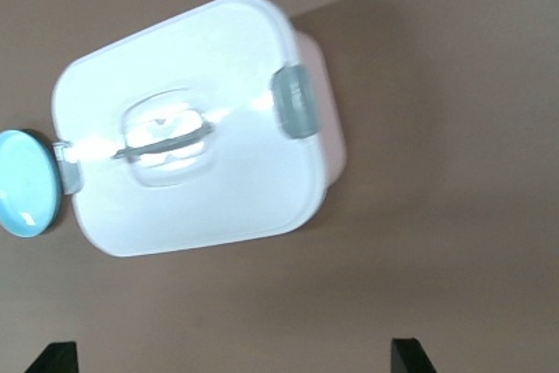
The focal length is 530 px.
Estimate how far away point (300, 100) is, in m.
0.485
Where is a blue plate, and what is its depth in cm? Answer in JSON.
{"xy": [22, 176], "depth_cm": 88.5}
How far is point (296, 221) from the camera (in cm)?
50.7
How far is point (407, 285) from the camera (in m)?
0.620
